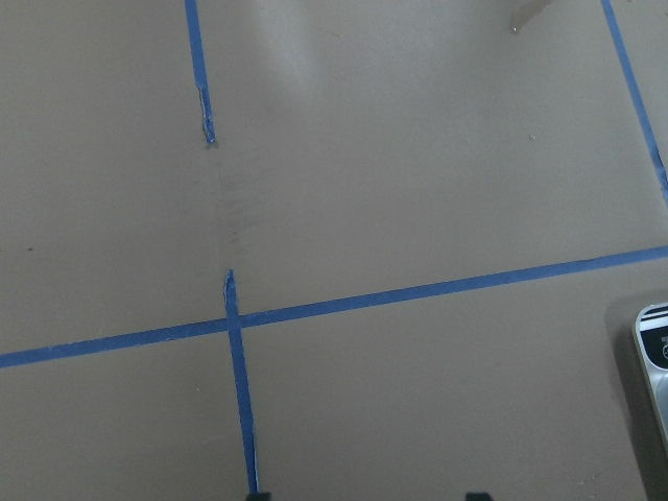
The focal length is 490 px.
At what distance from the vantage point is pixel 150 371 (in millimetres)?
366

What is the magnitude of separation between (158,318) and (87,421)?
0.09 meters

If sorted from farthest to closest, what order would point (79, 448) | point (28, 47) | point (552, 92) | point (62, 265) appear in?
point (552, 92), point (28, 47), point (62, 265), point (79, 448)

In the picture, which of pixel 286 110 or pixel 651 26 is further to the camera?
pixel 651 26

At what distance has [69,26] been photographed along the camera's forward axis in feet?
1.36

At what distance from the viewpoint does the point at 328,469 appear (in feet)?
1.20

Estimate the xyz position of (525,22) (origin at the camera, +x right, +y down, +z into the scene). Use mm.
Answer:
(183, -221, 464)

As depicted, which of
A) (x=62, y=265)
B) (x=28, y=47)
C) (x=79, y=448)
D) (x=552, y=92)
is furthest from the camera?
(x=552, y=92)

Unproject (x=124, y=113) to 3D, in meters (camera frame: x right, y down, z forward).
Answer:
(-0.175, -0.117, 0.404)

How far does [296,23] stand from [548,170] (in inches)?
10.33

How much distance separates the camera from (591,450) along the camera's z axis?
389 mm

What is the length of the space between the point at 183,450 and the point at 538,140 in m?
0.40

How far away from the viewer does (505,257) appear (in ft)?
1.36

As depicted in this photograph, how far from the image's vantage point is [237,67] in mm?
424

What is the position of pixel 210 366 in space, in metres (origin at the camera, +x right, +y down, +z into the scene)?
(-0.095, 0.087, 0.371)

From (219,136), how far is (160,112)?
0.176 feet

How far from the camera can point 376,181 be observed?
1.366 ft

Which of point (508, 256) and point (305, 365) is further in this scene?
point (508, 256)

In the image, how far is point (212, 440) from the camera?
0.36 m

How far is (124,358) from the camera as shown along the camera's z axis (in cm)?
36.6

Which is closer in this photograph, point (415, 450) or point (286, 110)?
point (415, 450)

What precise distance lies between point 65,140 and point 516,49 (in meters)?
0.41

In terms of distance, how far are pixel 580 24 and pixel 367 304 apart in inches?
13.68
